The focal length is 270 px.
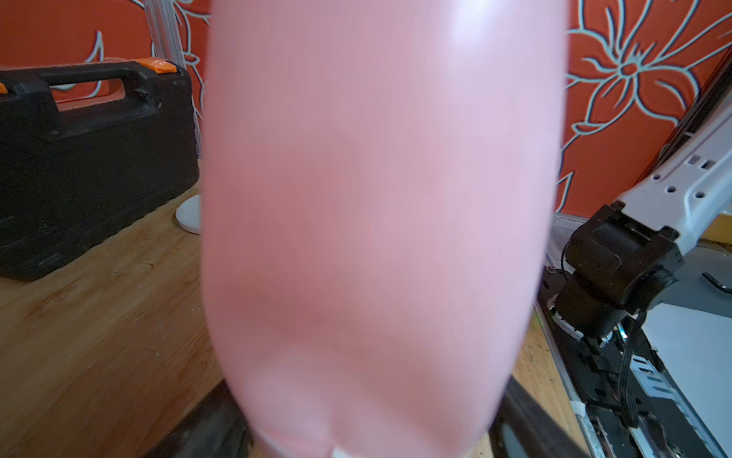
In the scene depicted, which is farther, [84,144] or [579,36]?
[579,36]

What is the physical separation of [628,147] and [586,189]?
0.097 meters

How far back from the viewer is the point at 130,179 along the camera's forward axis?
37.6 cm

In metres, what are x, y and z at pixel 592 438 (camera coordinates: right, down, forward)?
(0.209, 0.181, 0.243)

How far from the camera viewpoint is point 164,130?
1.320ft

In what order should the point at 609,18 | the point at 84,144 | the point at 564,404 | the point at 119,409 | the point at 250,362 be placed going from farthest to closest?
the point at 609,18 > the point at 84,144 > the point at 564,404 > the point at 119,409 > the point at 250,362

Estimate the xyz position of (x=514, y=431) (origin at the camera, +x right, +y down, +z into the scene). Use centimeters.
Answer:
(4.1, 5.2, 7.3)

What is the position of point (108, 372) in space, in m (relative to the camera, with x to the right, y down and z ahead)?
(-0.227, 0.118, 0.245)

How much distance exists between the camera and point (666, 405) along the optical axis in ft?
0.884

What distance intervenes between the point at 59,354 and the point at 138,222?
0.654ft

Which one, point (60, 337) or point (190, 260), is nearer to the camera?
point (60, 337)

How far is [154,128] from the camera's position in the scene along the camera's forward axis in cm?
38.5

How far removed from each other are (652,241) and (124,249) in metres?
0.613

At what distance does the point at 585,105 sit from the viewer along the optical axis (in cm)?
47.6

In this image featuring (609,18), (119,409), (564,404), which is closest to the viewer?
(119,409)

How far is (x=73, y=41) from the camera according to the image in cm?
43.0

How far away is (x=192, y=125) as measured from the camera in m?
0.452

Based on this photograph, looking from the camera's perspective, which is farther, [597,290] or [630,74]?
[630,74]

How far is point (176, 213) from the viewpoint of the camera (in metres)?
0.421

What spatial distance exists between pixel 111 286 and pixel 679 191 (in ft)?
2.005

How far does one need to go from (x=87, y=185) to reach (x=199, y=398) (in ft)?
0.914

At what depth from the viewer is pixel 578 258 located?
0.302 metres

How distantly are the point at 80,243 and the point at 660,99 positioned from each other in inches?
35.89
